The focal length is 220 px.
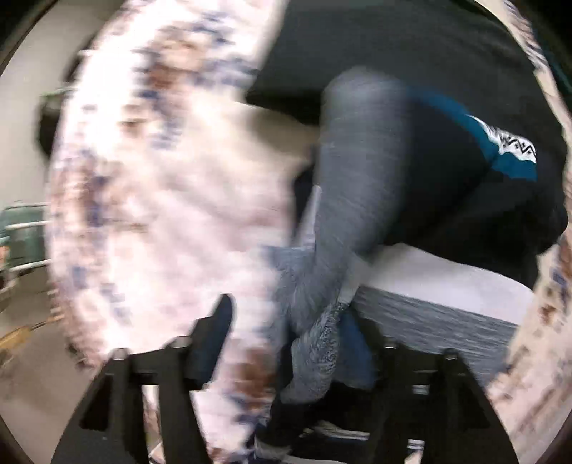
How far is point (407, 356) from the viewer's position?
61mm

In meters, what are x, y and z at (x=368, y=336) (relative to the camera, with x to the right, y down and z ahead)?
(0.031, 0.036, 0.075)

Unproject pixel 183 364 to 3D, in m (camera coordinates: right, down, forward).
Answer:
(-0.036, 0.043, 0.062)

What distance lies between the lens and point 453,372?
0.046 meters

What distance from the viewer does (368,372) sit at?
6.3 cm

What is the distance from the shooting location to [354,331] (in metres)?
0.083

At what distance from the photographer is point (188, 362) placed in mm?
65

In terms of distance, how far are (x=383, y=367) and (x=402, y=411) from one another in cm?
2.0

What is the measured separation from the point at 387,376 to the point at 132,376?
0.088 m

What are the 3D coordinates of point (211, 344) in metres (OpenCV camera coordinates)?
(-0.030, 0.041, 0.078)

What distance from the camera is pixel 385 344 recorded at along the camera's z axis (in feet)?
0.223

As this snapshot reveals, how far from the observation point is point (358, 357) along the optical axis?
2.88 inches

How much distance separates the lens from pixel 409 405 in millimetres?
40

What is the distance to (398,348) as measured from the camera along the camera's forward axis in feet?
0.215
